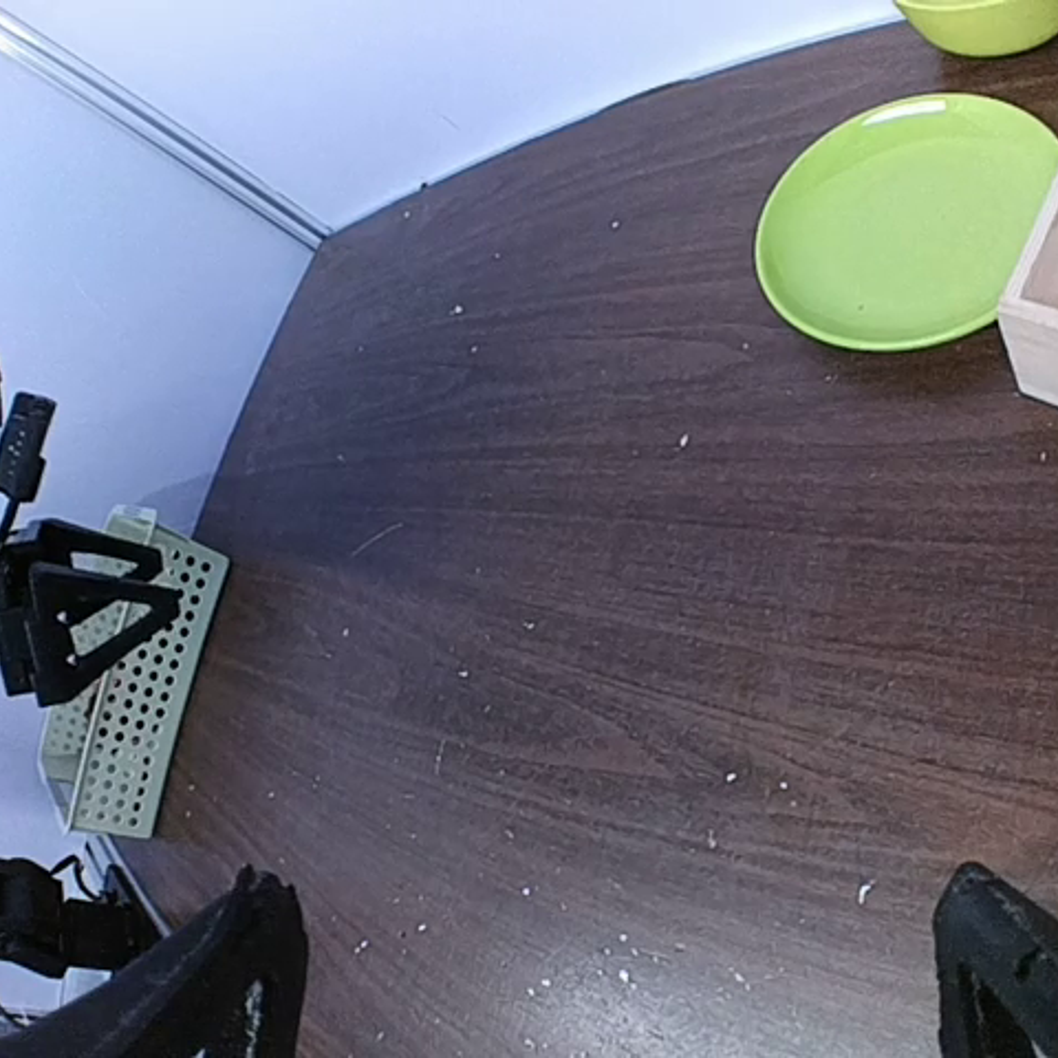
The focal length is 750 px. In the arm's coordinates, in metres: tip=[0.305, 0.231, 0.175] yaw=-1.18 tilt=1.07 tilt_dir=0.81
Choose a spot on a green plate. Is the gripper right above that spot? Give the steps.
Green plate: pixel (898, 221)
Going straight down, the gripper lands at: (921, 895)
Gap right in the image ≈ 0.053 m (measured parallel to the ground, though from here the point appears left of the landing spot)
Gap up in the image ≈ 0.268 m
Image right, in the arm's axes = (cos(yaw), sin(yaw)) = (cos(-1.18), sin(-1.18)) = (0.381, -0.925)
Image up, in the arm's axes = (-sin(yaw), cos(yaw)) = (0.925, 0.381)
Move = gap right · image right + gap up · image up = 0.053 · (0.381, -0.925) + 0.268 · (0.925, 0.381) = (0.268, 0.053) m
Target = tip + move = (0.305, 0.231) + (0.268, 0.053) = (0.573, 0.284) m
Distance to move = √(0.268² + 0.053²) = 0.273 m
Lined up (within 0.02 m)? 0.273 ≥ 0.02, so no
